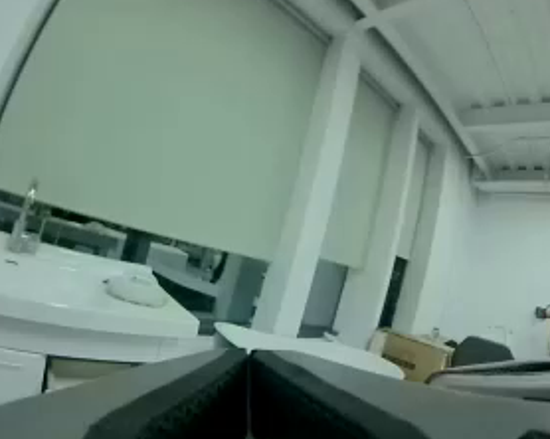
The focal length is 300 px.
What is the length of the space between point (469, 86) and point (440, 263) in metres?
1.906

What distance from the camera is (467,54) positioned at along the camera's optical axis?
2.087 m

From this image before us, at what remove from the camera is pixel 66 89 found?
38.56 inches

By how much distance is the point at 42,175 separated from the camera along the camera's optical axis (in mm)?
970

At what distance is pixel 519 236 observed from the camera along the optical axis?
11.218ft

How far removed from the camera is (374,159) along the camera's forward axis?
8.129ft

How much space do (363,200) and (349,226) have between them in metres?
0.267

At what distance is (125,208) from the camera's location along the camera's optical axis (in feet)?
3.980

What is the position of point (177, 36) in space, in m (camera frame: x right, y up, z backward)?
(-0.466, 0.899, -1.256)

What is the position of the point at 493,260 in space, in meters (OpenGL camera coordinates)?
(2.930, -0.562, -3.572)

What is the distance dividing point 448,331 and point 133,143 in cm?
431.7

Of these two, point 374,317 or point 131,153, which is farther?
point 374,317

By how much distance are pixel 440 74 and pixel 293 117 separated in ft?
5.627

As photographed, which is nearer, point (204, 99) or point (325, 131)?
point (204, 99)

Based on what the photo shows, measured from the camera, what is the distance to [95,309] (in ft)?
1.947

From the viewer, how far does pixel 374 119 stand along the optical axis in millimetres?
2427

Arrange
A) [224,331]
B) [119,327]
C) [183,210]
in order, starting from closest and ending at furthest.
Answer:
[119,327], [224,331], [183,210]

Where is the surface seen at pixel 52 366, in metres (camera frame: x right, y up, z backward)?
(-0.564, -0.393, -0.606)

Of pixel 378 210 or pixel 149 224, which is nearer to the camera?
pixel 149 224

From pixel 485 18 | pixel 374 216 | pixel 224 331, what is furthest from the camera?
pixel 374 216

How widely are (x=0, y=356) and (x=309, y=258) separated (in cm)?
156.7

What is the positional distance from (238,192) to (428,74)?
1949mm

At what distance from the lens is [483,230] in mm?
3744
